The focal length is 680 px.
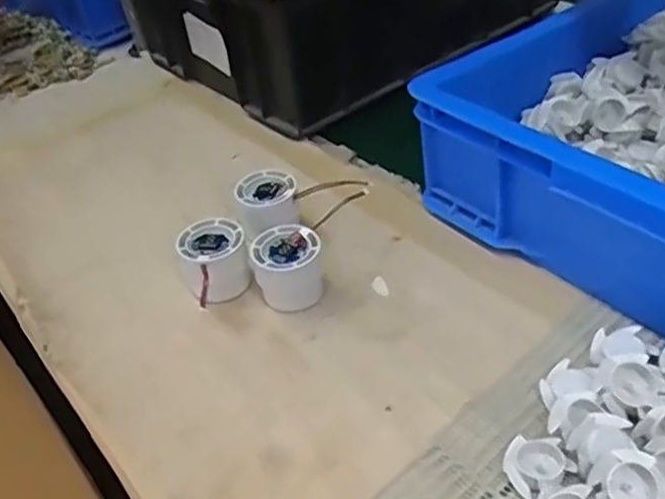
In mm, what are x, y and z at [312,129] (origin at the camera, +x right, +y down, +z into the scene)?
(-22, -131, 736)

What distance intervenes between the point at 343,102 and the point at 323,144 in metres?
0.073

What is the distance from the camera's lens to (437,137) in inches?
22.22

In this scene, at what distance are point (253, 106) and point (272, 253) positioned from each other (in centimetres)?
31.7

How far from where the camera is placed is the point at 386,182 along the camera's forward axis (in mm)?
639

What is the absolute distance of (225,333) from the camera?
1.698ft

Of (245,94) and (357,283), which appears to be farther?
(245,94)

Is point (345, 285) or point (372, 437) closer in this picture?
point (372, 437)

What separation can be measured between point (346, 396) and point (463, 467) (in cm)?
9.5

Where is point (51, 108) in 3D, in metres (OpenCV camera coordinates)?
(-0.364, -0.183, 0.876)

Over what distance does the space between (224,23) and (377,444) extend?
482 mm

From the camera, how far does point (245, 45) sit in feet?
2.392

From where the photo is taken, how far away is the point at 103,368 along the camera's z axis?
1.644 ft

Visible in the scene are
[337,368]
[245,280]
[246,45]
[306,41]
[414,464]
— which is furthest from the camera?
[246,45]

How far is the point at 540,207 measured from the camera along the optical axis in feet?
1.665

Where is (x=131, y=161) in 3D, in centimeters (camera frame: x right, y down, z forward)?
(-22.5, -9.8, 75.9)

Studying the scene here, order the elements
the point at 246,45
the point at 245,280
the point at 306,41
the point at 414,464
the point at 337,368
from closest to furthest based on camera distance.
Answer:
1. the point at 414,464
2. the point at 337,368
3. the point at 245,280
4. the point at 306,41
5. the point at 246,45

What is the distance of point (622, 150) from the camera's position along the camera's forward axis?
56.5 centimetres

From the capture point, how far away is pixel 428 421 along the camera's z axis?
446mm

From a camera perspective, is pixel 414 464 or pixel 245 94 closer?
pixel 414 464

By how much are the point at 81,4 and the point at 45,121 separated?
217 millimetres

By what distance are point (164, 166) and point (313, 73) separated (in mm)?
195

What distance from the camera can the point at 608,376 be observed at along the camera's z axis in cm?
41.8
